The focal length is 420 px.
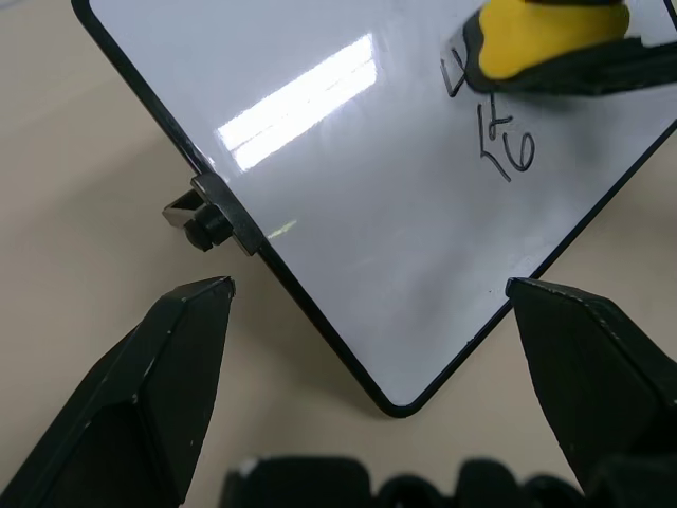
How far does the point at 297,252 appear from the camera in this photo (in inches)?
5.25

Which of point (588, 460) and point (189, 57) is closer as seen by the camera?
point (588, 460)

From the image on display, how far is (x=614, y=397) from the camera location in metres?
0.068

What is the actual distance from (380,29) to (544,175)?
0.088 m

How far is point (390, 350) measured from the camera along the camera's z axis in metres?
0.145

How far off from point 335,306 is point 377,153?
0.178 ft

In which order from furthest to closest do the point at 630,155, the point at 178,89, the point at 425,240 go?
the point at 630,155, the point at 425,240, the point at 178,89

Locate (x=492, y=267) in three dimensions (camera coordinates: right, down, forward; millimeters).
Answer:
(59, 5, 161)

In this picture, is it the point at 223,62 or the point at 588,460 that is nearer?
the point at 588,460

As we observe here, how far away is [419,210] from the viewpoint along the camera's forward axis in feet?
0.492

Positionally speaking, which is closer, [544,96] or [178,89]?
[178,89]

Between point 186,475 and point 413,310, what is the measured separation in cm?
9.5

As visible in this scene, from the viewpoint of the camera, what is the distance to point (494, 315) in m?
0.161

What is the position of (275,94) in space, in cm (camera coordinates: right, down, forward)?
(-2.0, -5.1, 13.1)

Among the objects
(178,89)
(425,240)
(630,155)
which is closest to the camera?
(178,89)

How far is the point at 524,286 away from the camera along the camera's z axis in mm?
100

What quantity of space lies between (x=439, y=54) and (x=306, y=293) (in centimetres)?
10.1

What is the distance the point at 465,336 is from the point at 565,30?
11.3 cm

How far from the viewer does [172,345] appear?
0.068 metres

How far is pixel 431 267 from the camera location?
15.1 cm

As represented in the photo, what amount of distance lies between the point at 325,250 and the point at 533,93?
0.111 metres

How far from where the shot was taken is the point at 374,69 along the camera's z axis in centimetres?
14.4

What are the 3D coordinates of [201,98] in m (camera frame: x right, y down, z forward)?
(-0.041, -0.046, 0.122)
